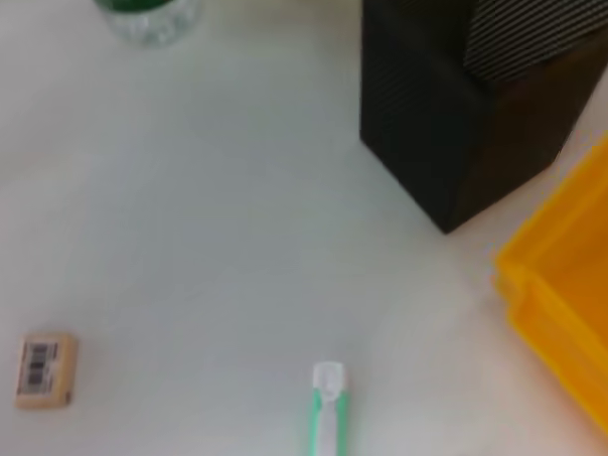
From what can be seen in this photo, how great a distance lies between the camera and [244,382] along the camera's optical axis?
0.274 metres

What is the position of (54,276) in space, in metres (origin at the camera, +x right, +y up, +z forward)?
(-0.122, -0.024, 0.302)

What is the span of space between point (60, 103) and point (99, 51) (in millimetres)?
40

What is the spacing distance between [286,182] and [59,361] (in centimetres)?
13.6

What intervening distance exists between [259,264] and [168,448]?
9.1cm

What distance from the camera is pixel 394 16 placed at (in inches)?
8.61

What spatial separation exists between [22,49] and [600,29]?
1.033 ft

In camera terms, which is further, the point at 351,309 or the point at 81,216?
the point at 81,216

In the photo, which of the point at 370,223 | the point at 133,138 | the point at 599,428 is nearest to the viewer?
the point at 599,428

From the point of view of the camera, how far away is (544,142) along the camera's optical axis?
0.267 m

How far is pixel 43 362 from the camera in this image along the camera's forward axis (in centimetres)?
27.4

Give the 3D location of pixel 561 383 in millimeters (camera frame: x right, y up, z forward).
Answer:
(111, -67, 265)

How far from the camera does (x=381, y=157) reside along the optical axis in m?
0.312

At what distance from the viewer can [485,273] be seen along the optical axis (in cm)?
28.8

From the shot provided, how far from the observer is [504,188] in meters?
0.290

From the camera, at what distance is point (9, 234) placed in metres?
0.314

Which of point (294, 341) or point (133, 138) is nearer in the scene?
point (294, 341)

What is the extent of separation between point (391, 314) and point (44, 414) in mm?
161

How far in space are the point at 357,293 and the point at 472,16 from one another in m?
0.142

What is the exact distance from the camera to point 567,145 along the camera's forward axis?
0.314 meters

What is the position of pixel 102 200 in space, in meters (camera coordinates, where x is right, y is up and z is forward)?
(-0.105, 0.014, 0.319)

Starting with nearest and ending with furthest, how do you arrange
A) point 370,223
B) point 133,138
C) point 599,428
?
point 599,428, point 370,223, point 133,138
